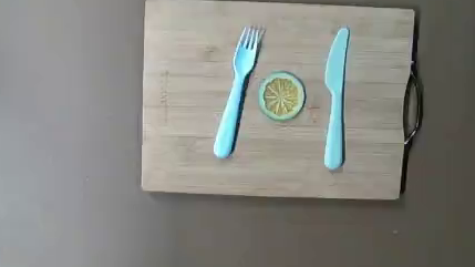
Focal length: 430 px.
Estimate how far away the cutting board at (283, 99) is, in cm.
54.5
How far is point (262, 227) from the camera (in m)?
0.569
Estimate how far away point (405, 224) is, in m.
0.565
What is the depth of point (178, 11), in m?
0.535
